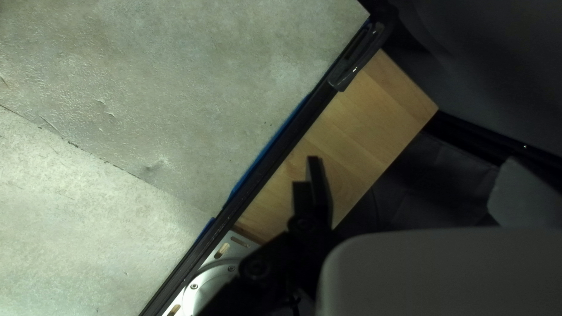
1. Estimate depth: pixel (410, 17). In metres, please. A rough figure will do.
0.32 m.
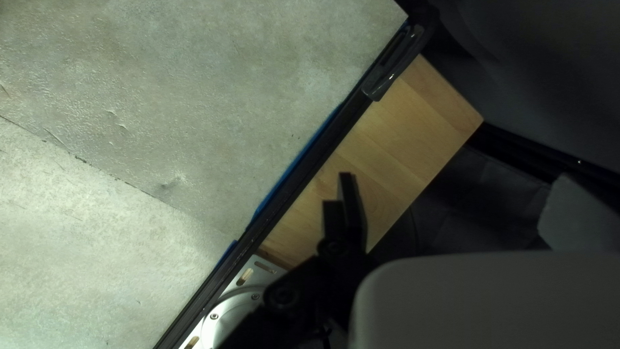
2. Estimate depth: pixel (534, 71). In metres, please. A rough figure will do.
0.29 m.
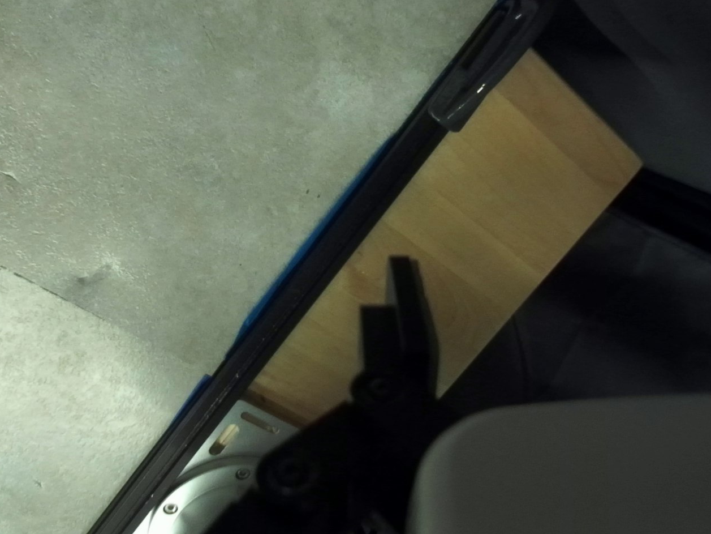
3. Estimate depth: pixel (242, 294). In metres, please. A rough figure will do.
0.38 m.
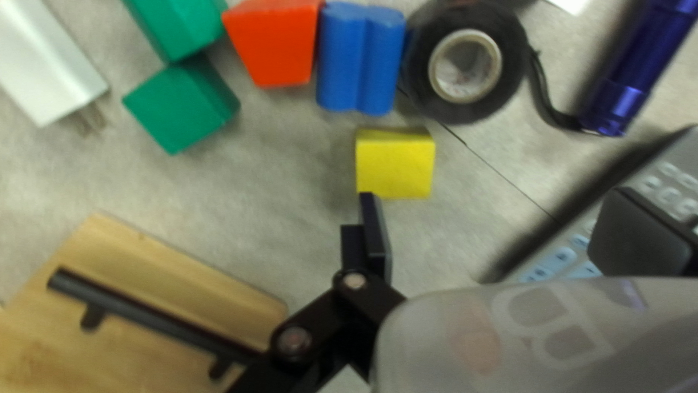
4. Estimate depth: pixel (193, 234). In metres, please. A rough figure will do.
0.28 m.
